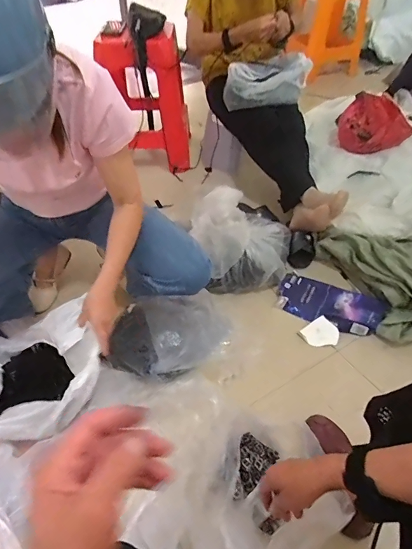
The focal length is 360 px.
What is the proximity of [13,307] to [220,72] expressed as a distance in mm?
1209

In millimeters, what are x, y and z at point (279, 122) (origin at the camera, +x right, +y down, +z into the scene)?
(245, -508, 1291)

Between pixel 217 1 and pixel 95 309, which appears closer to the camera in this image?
pixel 95 309

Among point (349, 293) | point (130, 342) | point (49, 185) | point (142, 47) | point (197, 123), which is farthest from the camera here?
point (197, 123)

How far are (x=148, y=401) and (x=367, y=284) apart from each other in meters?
0.744

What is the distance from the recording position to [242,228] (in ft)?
3.690

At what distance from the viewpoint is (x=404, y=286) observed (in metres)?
1.043

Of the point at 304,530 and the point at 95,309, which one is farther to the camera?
the point at 95,309

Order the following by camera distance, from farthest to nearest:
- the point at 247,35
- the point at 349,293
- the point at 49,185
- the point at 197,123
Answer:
the point at 197,123 → the point at 247,35 → the point at 349,293 → the point at 49,185

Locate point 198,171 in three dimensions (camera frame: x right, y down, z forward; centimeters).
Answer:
(-4.2, -47.9, 174.9)

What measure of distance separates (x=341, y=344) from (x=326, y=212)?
16.41 inches

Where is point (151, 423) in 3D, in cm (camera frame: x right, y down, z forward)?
(-12.6, 34.3, 79.8)

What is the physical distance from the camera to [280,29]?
1376 millimetres

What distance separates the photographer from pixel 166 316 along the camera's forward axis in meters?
0.910

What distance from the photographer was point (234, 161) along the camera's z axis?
63.31 inches

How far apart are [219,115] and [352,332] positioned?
1057mm

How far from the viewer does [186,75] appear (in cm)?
229.0

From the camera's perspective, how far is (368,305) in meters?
1.070

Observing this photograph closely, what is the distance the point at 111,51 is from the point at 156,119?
539 mm

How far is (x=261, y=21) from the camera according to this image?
1196mm

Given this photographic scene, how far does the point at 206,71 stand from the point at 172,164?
0.385 m

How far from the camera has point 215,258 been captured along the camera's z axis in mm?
1106

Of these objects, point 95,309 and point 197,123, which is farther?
point 197,123
